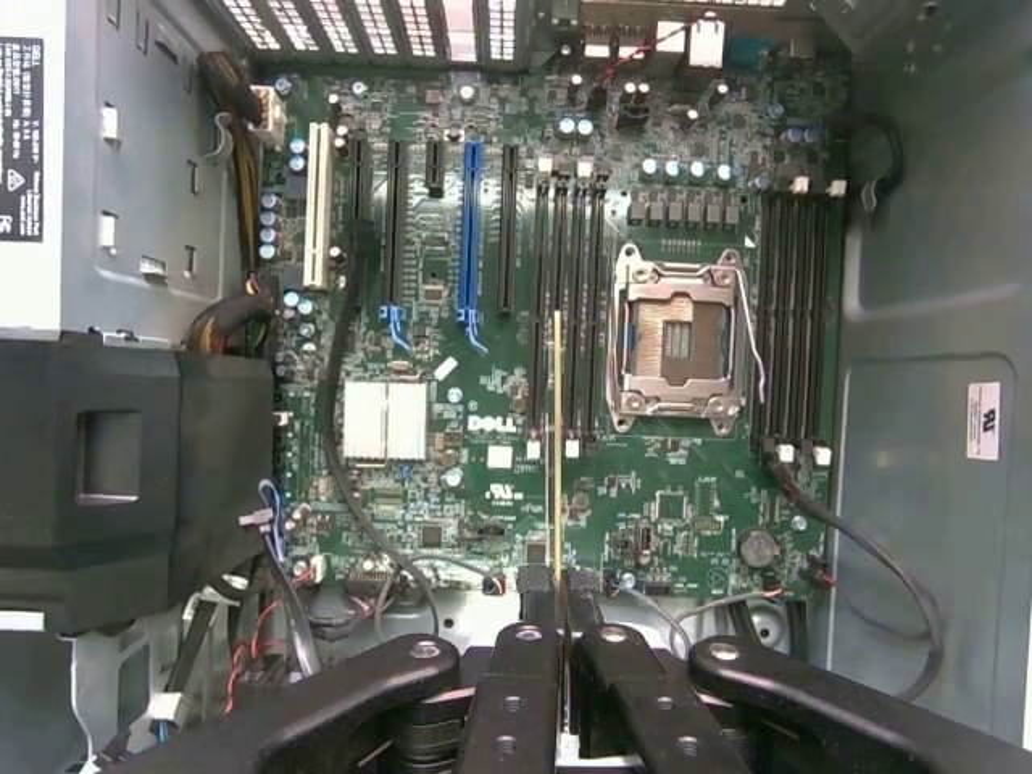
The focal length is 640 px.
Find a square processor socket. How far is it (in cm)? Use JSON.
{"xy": [678, 347], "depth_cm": 34.9}
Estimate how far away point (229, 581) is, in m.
0.298
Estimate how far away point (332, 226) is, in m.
0.345
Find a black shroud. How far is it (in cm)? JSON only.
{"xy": [112, 468], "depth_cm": 21.9}
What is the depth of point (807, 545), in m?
0.357
